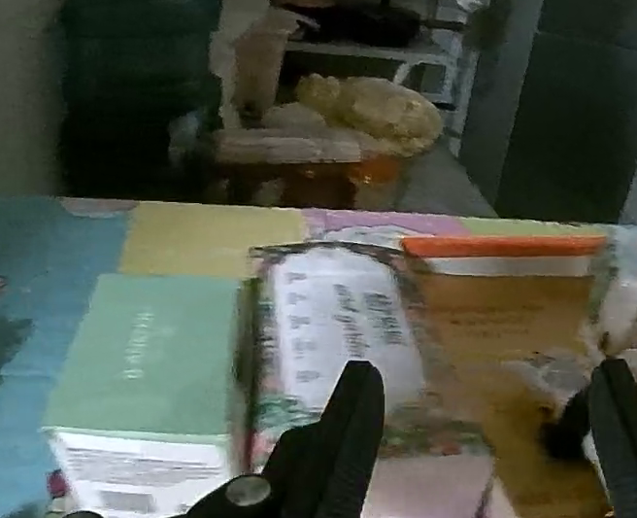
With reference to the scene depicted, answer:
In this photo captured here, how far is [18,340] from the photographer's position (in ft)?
1.001

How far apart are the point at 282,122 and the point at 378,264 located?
1.043 metres

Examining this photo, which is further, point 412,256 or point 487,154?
point 487,154

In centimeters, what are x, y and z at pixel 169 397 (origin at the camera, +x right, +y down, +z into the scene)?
(-5.2, 4.6, 19.5)

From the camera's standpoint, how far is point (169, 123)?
0.947 meters

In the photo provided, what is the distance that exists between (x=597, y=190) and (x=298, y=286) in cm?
217.5

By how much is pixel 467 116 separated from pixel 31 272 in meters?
2.151

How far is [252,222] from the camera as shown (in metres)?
0.434

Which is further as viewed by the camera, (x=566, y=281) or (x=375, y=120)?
(x=375, y=120)

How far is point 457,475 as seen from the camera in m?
0.198

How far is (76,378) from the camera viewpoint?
0.654 feet

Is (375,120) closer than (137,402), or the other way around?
(137,402)

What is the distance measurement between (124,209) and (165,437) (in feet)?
0.936

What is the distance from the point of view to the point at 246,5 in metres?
1.228

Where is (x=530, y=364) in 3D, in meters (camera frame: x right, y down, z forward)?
(0.099, 0.052, 0.268)

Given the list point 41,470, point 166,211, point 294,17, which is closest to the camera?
point 41,470

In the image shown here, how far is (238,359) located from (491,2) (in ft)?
7.260

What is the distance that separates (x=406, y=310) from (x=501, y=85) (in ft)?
6.303

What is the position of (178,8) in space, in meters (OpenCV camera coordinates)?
(-0.242, -0.382, 0.871)

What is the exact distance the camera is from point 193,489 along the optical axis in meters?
0.192

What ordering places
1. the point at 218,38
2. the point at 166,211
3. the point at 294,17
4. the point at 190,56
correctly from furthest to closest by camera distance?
the point at 294,17 > the point at 218,38 > the point at 190,56 > the point at 166,211

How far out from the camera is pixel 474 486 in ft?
0.669

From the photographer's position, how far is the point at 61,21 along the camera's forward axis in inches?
33.85
